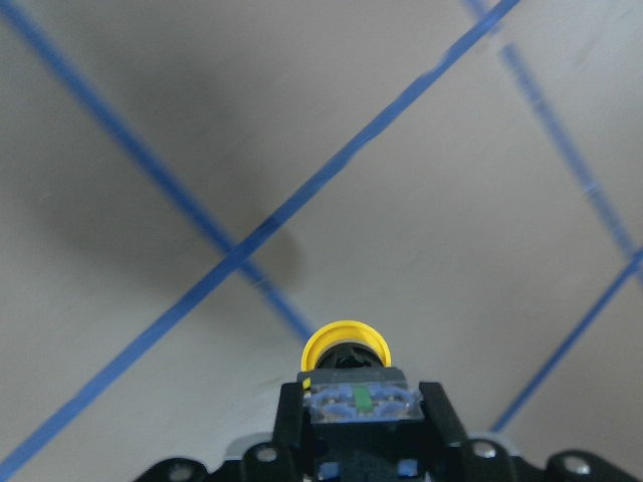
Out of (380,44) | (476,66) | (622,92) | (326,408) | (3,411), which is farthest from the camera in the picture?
(622,92)

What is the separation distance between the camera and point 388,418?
0.133 m

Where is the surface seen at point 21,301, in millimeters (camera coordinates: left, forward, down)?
(175, 268, 34)

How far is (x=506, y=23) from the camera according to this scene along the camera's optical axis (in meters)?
0.349

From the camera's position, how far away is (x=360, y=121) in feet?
1.057

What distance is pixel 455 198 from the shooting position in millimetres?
345

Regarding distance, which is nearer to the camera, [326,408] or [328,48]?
[326,408]

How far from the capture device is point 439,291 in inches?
13.50

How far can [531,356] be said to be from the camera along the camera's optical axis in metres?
0.372

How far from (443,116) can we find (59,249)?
0.885ft

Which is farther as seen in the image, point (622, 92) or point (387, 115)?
point (622, 92)

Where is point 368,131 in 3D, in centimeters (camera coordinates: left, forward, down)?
(-3.0, 32.4, -7.8)

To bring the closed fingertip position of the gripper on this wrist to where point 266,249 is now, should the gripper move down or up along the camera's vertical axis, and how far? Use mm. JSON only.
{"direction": "up", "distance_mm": 53}

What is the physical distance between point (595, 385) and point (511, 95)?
24.8 centimetres

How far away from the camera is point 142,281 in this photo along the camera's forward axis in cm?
29.3

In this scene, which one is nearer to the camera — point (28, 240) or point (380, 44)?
point (28, 240)

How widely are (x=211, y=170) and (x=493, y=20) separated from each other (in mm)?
236

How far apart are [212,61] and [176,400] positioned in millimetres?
216

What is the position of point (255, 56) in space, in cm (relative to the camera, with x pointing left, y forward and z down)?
(4.4, 29.7, -11.9)

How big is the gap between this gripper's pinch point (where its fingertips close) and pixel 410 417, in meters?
0.030

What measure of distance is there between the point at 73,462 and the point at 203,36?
0.896ft

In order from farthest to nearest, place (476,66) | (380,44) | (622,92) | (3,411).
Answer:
(622,92) > (476,66) > (380,44) > (3,411)

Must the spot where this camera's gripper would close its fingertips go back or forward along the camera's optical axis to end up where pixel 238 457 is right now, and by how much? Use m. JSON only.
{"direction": "back", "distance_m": 0.047}

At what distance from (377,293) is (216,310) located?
0.111m

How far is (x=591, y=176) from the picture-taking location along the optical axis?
384 mm

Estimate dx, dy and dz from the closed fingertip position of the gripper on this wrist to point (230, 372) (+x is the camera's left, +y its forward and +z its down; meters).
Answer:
(0.074, 0.147, 0.028)

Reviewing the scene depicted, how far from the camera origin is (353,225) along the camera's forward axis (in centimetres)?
32.2
